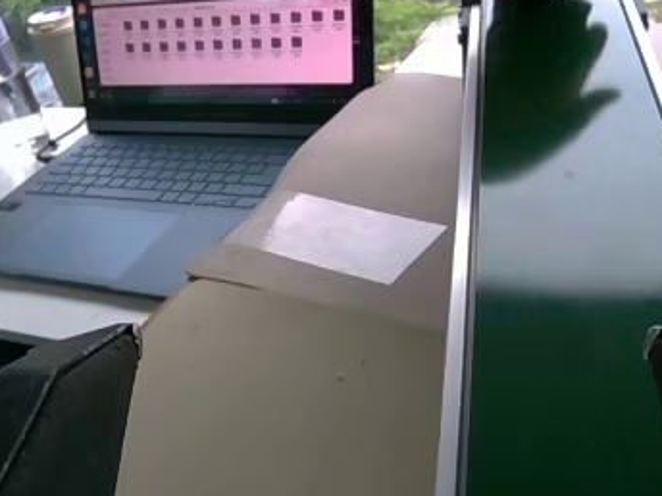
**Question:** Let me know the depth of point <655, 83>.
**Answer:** 13.0 in.

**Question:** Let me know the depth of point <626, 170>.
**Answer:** 10.4 in.

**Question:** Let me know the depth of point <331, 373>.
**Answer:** 12.1 in.

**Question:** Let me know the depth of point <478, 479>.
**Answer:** 6.6 in.

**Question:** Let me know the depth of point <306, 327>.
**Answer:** 13.2 in.

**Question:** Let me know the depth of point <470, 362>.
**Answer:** 7.7 in.

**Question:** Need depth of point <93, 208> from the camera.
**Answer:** 27.5 in.

